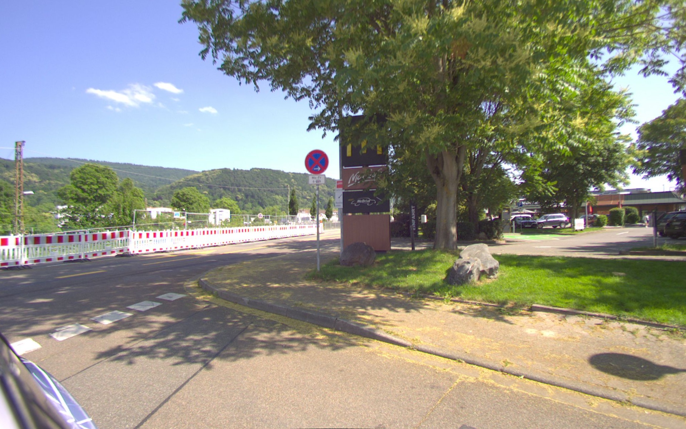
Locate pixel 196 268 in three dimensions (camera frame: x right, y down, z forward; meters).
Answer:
(-4.56, 1.73, 11.53)

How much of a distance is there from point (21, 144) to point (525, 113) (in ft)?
152

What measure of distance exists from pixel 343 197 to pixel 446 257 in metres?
3.90

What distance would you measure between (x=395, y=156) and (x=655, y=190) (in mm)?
77168

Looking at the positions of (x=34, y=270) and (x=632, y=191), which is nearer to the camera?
(x=34, y=270)

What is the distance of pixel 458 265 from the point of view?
6.64 metres

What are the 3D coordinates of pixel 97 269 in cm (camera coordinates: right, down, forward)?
(-745, 168, 1105)

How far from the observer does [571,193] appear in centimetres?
3112

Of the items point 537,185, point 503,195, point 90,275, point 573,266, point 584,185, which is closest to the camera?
point 573,266

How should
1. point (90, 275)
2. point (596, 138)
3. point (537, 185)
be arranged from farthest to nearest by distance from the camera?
point (537, 185), point (90, 275), point (596, 138)

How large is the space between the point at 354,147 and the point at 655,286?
25.6 feet

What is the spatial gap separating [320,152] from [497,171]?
16642mm

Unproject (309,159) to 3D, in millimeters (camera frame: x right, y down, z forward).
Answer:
(-662, -1248, 8481)

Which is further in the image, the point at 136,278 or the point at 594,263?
the point at 136,278

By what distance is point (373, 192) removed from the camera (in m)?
11.0

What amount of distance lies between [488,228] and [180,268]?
16211 millimetres

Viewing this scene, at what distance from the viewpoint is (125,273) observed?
10.1 m

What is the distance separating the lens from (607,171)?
29297 millimetres

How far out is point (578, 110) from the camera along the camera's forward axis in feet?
18.7

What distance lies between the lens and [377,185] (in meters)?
10.9

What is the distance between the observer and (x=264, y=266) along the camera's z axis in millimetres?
10251

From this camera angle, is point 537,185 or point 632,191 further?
point 632,191

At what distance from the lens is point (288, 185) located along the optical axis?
77.4m
